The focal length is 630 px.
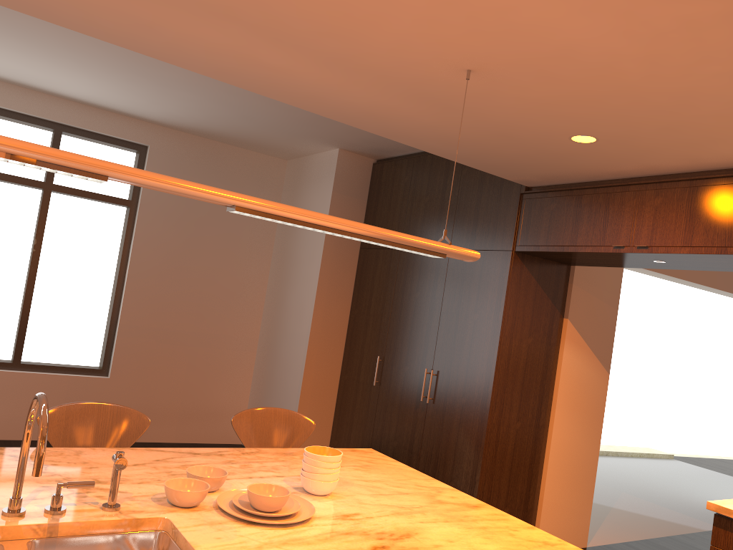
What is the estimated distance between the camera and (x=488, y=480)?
4.38 meters

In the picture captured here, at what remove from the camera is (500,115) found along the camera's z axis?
303 cm

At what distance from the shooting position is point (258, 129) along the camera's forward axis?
18.4ft

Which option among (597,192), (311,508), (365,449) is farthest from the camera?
(597,192)

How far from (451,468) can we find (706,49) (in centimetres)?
332

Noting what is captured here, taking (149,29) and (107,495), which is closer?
(107,495)

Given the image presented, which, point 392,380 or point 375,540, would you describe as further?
point 392,380

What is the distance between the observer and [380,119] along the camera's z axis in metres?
3.39

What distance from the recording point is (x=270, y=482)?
2.29 m

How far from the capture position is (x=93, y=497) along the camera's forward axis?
1.87 m

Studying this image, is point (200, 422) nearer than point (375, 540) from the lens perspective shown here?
No

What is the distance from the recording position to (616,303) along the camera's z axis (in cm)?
505

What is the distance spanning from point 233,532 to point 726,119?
2.47 metres

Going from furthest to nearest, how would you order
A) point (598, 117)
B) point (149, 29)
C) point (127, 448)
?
1. point (598, 117)
2. point (149, 29)
3. point (127, 448)

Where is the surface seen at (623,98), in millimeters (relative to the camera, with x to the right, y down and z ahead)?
(1050, -720, 2591)

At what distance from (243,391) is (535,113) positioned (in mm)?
4594

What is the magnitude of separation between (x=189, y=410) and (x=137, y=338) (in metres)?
0.90

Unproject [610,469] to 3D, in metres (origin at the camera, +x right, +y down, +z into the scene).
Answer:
(3.16, 2.52, 8.23)

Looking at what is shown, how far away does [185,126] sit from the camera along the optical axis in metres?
5.90

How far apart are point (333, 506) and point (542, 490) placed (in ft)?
9.90

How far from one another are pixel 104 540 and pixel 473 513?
4.08 ft

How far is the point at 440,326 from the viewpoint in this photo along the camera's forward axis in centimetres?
490

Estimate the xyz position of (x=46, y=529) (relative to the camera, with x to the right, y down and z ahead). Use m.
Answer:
(-0.83, 0.66, 1.64)
